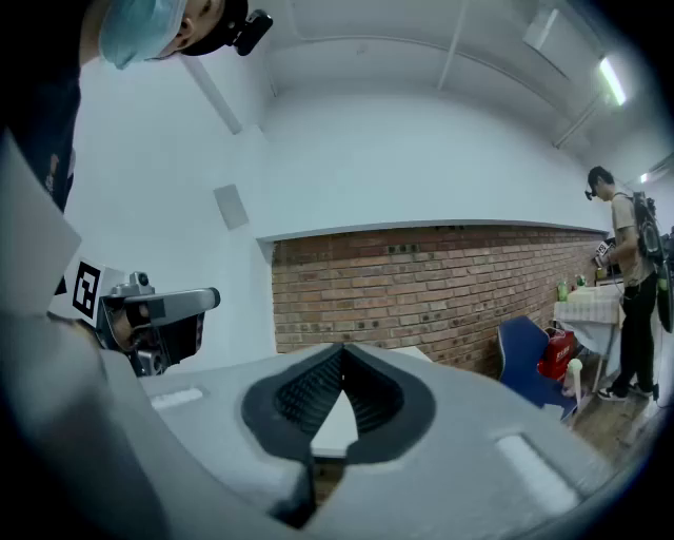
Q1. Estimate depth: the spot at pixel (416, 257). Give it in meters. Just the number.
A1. 0.894

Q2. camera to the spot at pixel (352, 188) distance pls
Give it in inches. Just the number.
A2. 32.7

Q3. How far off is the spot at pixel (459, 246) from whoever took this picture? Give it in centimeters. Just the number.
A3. 88.2

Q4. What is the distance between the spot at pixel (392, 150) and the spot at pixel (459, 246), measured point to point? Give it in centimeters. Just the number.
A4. 75.5

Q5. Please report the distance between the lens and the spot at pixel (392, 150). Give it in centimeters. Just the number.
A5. 86.1

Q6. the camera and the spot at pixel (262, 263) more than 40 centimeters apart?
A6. Yes

